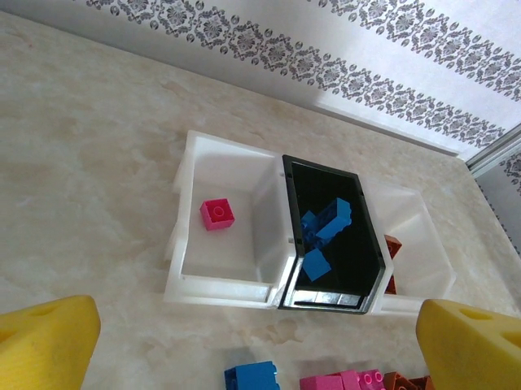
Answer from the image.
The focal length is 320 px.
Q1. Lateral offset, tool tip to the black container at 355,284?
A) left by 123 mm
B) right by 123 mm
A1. B

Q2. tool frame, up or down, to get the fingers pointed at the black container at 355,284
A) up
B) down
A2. B

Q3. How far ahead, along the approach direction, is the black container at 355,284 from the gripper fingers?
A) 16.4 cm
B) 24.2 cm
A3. B

